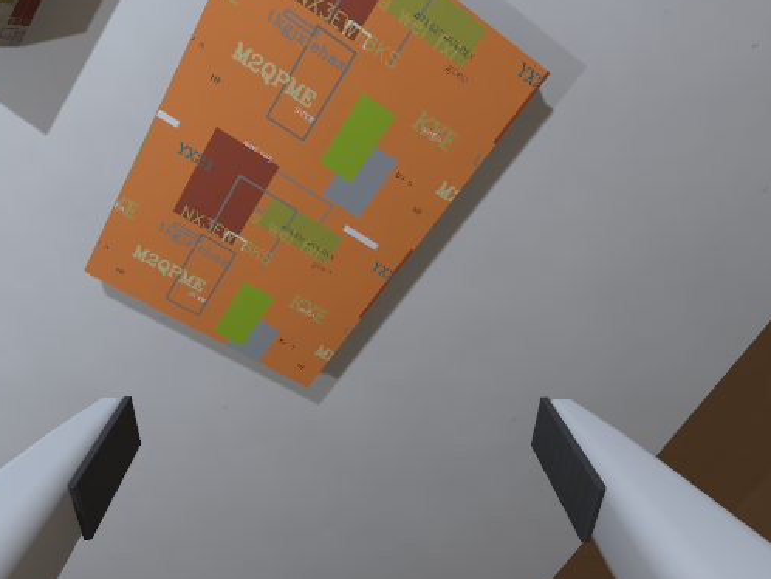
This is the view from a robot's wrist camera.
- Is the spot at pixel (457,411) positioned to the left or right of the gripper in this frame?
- right
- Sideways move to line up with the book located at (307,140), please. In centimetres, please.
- 1.5 cm to the left
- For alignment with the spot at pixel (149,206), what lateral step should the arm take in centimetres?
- 10.6 cm to the left
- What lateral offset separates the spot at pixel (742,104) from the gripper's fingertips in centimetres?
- 22.2 cm to the right
